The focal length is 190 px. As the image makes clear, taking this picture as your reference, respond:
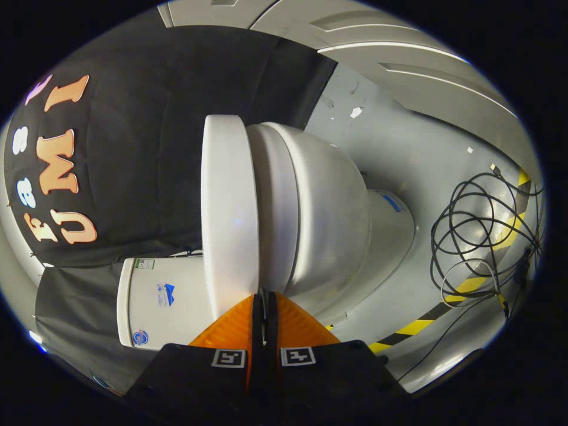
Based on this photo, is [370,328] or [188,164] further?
[188,164]

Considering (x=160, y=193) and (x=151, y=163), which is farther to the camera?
(x=160, y=193)

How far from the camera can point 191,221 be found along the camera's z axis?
126.0 cm

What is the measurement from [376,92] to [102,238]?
1856mm

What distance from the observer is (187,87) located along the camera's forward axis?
59.5 cm

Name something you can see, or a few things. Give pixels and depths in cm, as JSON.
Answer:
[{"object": "black cloth wall", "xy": [147, 118], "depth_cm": 61.2}, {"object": "grey floor", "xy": [413, 148], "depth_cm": 37.2}]

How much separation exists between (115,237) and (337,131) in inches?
62.81

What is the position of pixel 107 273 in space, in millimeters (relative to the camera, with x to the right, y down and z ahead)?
(-1359, 526, 964)

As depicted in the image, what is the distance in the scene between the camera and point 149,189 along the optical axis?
35.73 inches

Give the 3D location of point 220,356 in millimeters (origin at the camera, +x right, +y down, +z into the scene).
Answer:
(-25, 69, 56)

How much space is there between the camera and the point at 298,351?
0.210 feet

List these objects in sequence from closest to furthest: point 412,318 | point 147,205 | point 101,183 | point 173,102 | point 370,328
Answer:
point 412,318 → point 370,328 → point 173,102 → point 101,183 → point 147,205

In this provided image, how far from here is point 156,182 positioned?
35.31 inches

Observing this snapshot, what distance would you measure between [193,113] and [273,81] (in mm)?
414

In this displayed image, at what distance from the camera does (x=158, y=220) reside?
1111mm

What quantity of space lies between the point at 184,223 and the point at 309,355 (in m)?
1.382

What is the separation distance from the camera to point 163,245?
122.3 centimetres

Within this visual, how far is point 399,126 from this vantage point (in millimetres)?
401
